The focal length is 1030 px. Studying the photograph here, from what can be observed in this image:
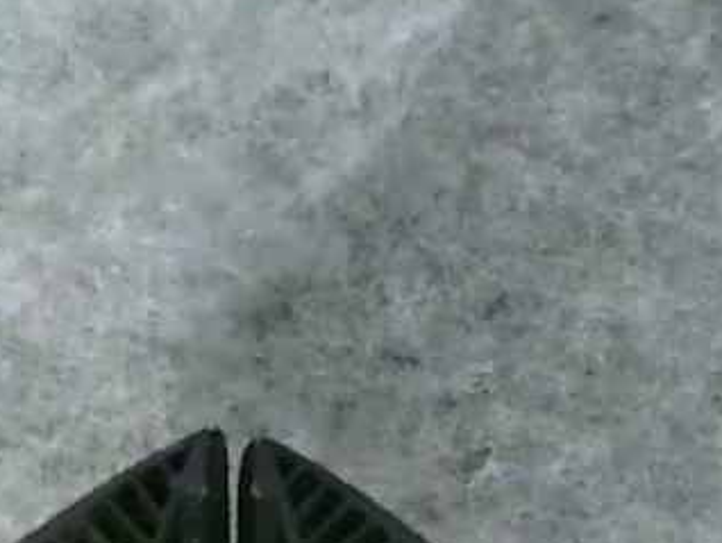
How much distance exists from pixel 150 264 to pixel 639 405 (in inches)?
2.80

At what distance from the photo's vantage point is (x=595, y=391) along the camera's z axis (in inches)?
5.84

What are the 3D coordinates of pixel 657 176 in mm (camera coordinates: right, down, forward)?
(41, -13, 148)

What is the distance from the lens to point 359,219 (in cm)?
14.3

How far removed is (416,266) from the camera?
0.144 meters

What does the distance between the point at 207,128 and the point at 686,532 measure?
88 millimetres

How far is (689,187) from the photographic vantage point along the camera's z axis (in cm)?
14.9

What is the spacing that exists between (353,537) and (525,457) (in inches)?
1.79

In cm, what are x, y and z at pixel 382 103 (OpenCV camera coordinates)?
(0.3, -2.3, 14.2)

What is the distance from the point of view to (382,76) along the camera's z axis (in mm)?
142

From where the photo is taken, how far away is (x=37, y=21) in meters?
0.136

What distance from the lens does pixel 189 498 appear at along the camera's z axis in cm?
11.3

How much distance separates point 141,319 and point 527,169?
0.188ft

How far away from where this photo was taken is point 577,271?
0.147m

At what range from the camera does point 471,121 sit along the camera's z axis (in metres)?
0.144

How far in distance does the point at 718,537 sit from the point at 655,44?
0.229 ft

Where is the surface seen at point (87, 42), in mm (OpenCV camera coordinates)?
(-37, -31, 137)
